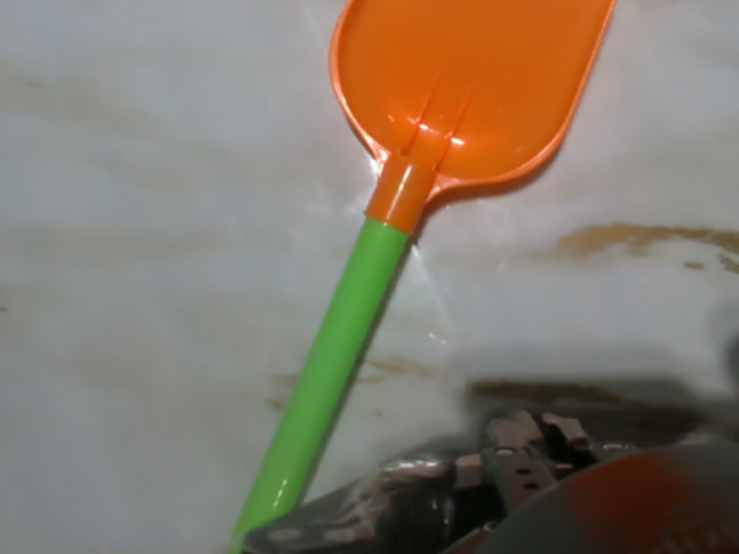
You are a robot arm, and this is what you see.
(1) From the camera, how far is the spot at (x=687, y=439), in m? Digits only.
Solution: 0.298
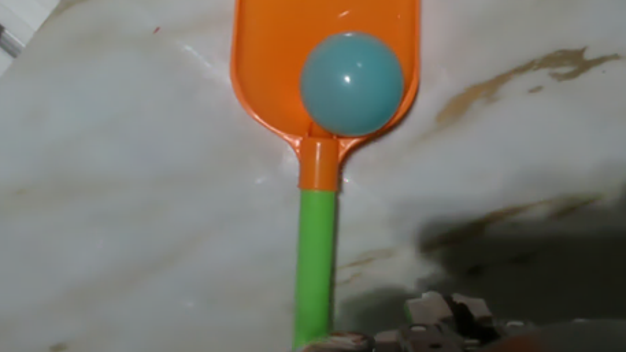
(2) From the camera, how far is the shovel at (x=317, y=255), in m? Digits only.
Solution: 0.338
